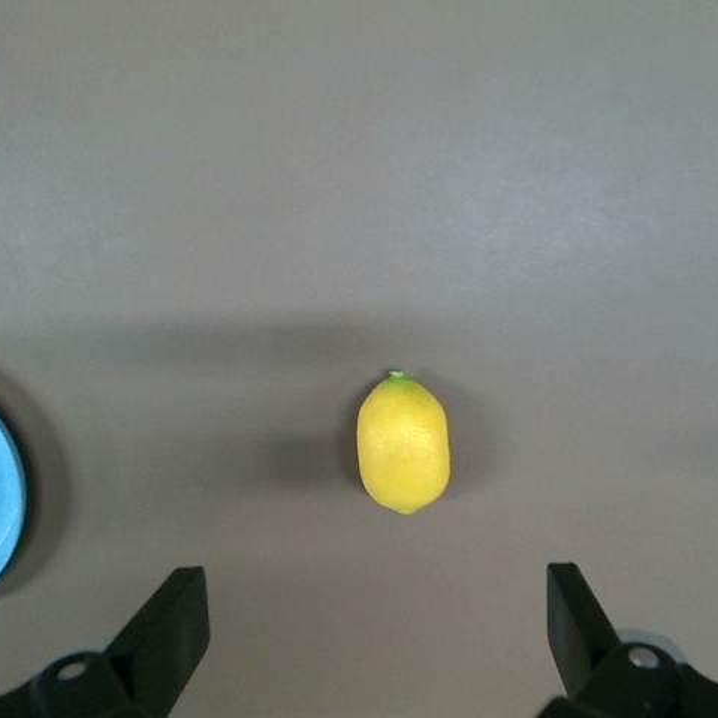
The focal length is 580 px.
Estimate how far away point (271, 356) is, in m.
0.398
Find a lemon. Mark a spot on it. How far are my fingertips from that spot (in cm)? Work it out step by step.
Where the fingertips would meet: pixel (378, 572), depth ≈ 16.4 cm
Lemon: pixel (401, 425), depth ≈ 34.6 cm
Forward = object depth - fingertip depth = 34.6 - 16.4 = 18.2 cm
Right of the fingertips ≈ 0.2 cm
Down from the fingertips ≈ -2.2 cm
Total distance = √(forward² + right² + down²) = √(18.2² + 0.2² + (-2.2)²) = 18.3 cm
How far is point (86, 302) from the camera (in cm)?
39.5
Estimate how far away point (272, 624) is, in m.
0.430
